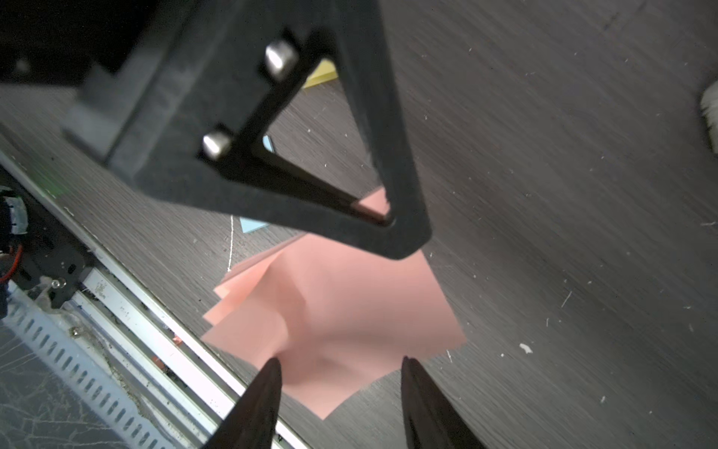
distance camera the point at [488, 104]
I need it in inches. Approx. 9.2 in.
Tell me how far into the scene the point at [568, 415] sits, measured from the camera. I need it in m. Approx. 0.234 m.
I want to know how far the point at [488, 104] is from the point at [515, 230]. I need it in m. Approx. 0.112 m.
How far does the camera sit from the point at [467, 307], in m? Approx. 0.238 m.
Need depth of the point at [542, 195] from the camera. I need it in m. Approx. 0.231 m.
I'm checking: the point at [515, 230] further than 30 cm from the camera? No.
